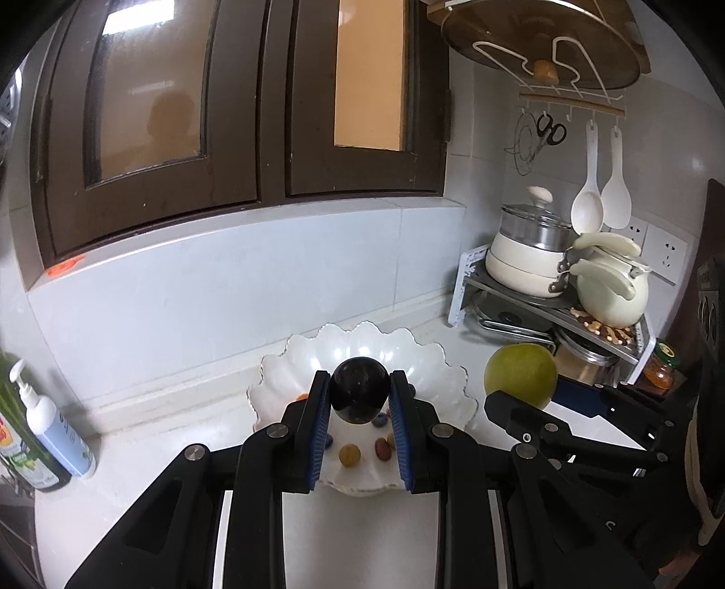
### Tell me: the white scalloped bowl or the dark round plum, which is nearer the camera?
dark round plum

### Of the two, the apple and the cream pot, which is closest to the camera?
apple

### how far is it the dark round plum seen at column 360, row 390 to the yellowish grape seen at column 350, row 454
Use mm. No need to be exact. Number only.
229

